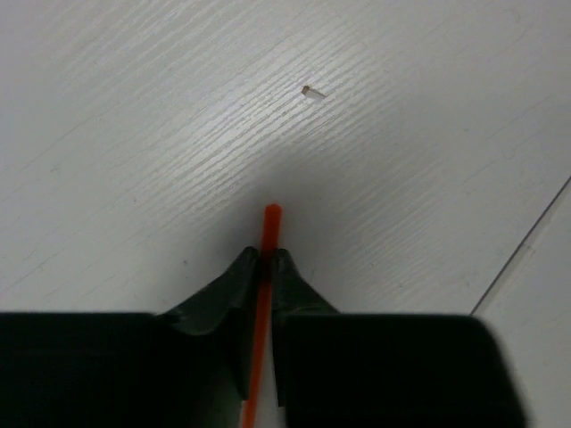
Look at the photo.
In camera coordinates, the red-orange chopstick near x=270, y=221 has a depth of 14.2 cm.
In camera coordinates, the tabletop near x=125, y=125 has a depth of 13.7 cm.
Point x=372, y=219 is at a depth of 14.4 cm.
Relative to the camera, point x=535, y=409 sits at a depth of 16.0 cm.
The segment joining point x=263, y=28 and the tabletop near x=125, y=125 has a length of 6.5 cm.
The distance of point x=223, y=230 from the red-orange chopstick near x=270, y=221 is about 2.0 cm.
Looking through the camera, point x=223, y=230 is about 14.4 cm away.
